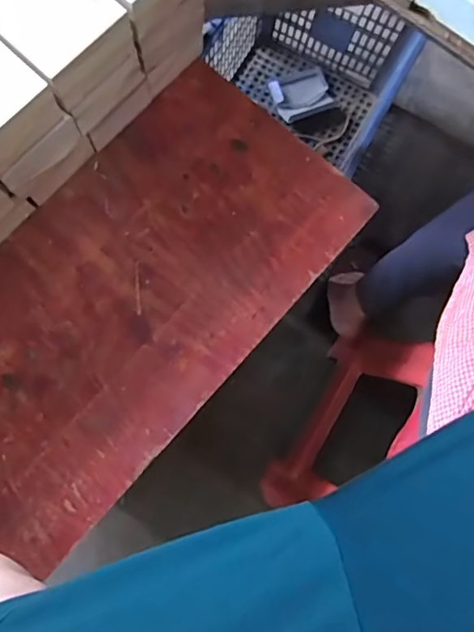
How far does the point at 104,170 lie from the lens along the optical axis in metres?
0.629

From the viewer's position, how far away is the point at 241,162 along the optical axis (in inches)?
25.29

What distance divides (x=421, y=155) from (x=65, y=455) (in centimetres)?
94.7

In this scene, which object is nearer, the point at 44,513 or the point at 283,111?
the point at 44,513

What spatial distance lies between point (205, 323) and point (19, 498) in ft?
0.961

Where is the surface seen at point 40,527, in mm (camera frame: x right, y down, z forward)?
(-224, 237, 571)

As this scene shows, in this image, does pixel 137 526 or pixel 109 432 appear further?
pixel 137 526

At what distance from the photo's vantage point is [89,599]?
0.648 ft

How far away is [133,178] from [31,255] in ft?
0.536

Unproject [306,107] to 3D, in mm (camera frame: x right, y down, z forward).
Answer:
(155, -469, 1102)

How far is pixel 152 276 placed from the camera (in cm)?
61.5

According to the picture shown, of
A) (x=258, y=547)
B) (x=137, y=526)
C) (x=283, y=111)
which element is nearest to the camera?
(x=258, y=547)

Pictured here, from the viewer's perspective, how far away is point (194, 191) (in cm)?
63.2

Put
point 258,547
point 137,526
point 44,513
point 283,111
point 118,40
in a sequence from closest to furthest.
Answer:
point 258,547 → point 118,40 → point 44,513 → point 137,526 → point 283,111

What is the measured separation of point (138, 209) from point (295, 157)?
0.215 meters

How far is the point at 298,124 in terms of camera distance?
110.4cm

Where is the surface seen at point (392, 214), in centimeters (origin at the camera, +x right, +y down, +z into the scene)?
(32.6, -21.8, 107.3)

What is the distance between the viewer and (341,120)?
1123mm

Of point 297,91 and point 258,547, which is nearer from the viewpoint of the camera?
point 258,547

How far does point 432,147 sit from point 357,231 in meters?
0.604

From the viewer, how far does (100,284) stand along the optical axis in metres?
0.609

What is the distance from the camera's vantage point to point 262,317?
62.0 cm

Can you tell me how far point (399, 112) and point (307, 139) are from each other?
21.7 cm
